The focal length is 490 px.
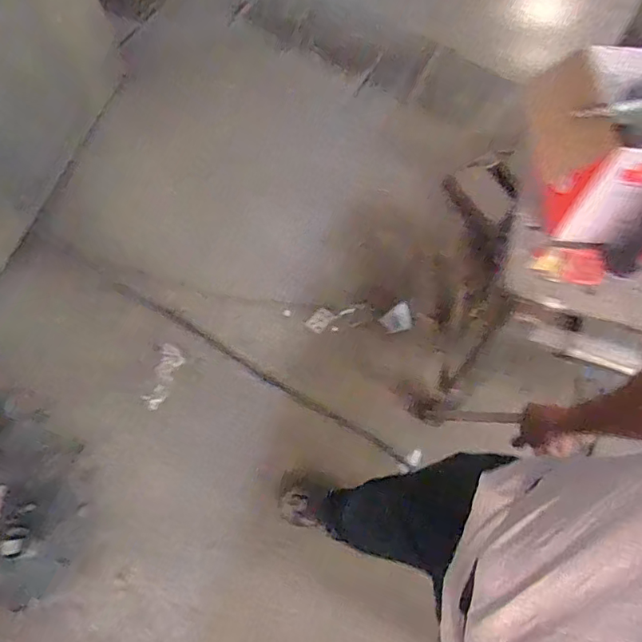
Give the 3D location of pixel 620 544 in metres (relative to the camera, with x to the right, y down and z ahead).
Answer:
(0.177, 0.132, 0.288)

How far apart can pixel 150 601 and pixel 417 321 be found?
1121mm

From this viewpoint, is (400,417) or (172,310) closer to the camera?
(400,417)

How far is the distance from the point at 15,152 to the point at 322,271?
40.09 inches

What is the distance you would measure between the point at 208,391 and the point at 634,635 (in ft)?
4.557

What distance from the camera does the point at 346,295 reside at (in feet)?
5.453

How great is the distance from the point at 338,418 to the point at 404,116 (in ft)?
3.619

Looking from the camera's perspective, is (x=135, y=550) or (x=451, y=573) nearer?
(x=451, y=573)

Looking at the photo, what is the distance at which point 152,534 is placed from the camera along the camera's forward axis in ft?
4.448

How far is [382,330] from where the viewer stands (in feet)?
5.437

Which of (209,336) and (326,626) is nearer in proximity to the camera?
(326,626)

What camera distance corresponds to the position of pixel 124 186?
169.7 centimetres

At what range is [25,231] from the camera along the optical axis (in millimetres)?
1578

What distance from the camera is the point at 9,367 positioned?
1.493m

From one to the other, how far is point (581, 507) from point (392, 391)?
118.6 cm

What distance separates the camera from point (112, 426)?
4.861 ft

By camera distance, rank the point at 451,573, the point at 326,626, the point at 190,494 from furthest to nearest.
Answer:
1. the point at 190,494
2. the point at 326,626
3. the point at 451,573

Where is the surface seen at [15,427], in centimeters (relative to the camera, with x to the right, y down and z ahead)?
(-91.2, 31.8, 145.9)

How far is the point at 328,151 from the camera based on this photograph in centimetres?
176.7

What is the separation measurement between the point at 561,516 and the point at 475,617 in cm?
15.1

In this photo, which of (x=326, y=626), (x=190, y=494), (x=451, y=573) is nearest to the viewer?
(x=451, y=573)

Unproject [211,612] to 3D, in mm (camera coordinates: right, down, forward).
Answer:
(-284, 753, 1264)

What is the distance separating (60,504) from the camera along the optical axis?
138.8 cm
